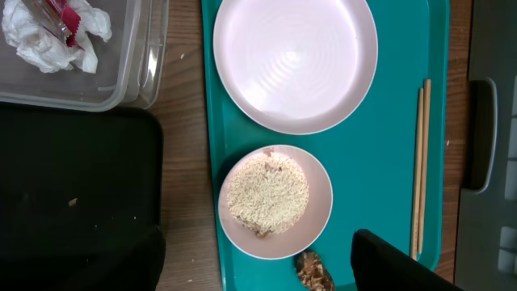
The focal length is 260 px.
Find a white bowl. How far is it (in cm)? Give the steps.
Pixel: (277, 246)
Endpoints: (275, 145), (275, 259)
Size in pixels = 259 - 145 = 114 px
Actual size ≈ 12.0 cm
Depth = focal length × actual size / size in pixels = 260 × 12.0 / 114 = 27.4 cm
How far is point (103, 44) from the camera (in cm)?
25.6
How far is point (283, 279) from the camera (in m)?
0.33
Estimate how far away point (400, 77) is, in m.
0.34
